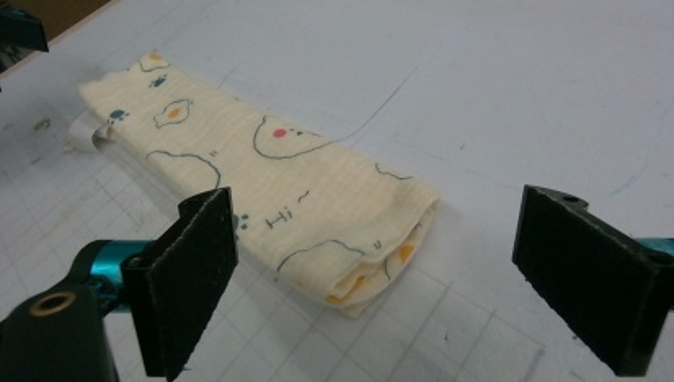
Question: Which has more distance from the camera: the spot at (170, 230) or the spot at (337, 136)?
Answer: The spot at (337, 136) lies farther out.

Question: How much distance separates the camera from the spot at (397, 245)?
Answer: I'd estimate 14.6cm.

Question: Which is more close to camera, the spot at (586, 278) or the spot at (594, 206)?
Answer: The spot at (586, 278) is the nearer one.

